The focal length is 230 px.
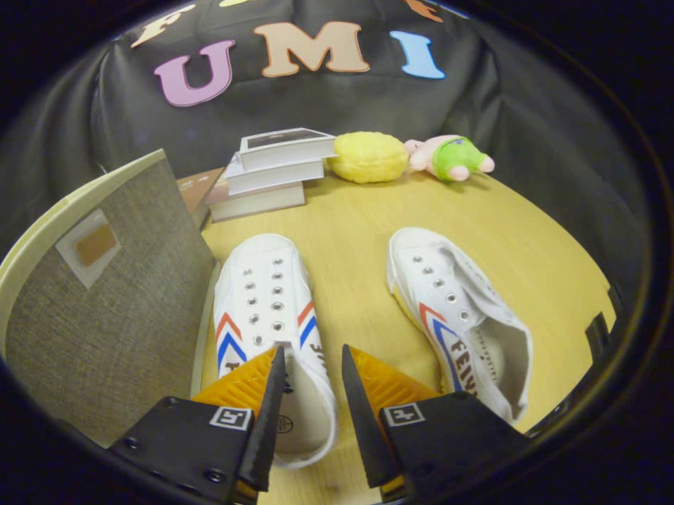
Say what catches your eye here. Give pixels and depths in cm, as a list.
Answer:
- pale wooden tabletop [352,231]: 31.0 cm

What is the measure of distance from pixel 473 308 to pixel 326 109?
769 mm

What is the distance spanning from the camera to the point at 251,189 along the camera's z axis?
0.33 meters

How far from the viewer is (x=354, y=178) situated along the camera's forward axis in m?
0.40

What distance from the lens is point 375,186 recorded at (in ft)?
1.33

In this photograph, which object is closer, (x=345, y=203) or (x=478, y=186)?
(x=345, y=203)

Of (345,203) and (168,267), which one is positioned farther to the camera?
(345,203)

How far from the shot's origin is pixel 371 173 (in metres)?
0.39

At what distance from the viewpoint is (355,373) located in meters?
0.10

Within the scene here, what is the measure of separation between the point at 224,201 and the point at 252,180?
0.187ft

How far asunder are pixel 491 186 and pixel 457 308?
49.5cm

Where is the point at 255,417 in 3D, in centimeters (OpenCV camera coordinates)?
(-2.8, 6.9, 5.9)

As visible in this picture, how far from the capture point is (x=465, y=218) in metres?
0.35

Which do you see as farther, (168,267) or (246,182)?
(246,182)

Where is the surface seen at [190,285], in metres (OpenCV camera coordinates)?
(-0.133, 0.034, 0.178)

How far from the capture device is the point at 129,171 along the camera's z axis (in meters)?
0.10

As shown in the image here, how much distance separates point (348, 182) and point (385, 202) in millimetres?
93

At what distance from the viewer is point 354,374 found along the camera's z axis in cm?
10.3
